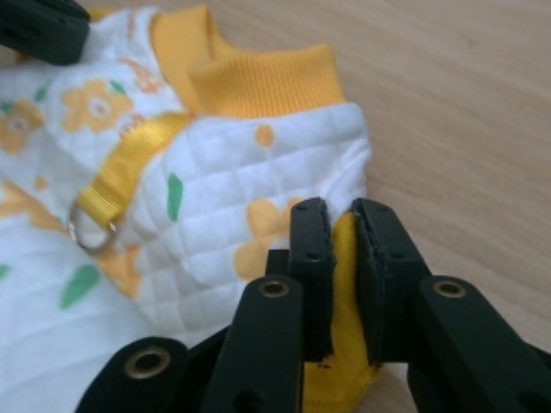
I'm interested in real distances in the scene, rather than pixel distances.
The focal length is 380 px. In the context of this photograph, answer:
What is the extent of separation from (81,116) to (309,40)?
10.6 centimetres

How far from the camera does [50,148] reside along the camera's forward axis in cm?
15.0

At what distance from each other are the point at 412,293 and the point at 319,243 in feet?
0.066

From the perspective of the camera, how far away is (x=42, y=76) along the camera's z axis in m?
0.177

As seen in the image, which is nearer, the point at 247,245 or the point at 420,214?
the point at 247,245

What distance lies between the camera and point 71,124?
0.491 feet

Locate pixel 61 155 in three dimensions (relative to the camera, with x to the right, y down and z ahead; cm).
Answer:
(-7.9, -1.9, 14.4)

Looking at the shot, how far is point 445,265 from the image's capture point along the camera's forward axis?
0.116m

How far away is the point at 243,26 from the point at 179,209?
0.452 ft

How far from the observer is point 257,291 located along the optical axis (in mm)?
66

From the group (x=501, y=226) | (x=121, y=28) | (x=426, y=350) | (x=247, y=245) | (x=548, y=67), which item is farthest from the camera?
(x=121, y=28)

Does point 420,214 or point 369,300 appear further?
point 420,214

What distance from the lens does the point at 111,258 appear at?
0.391ft

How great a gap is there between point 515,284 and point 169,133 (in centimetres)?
11.6

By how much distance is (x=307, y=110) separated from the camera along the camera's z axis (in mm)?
97

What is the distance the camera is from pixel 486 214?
12.1 cm

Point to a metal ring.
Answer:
(90,226)

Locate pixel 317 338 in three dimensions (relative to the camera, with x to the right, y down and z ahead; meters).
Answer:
(0.009, 0.026, 0.074)
